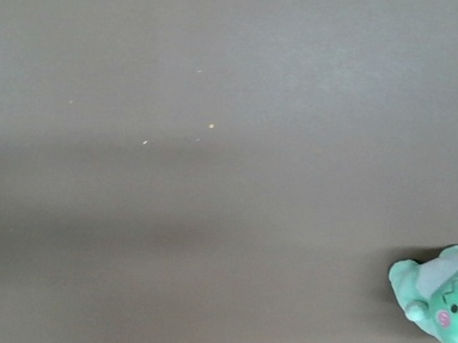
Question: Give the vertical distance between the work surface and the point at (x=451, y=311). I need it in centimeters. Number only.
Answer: 14.4

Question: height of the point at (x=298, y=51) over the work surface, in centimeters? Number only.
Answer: 0.0

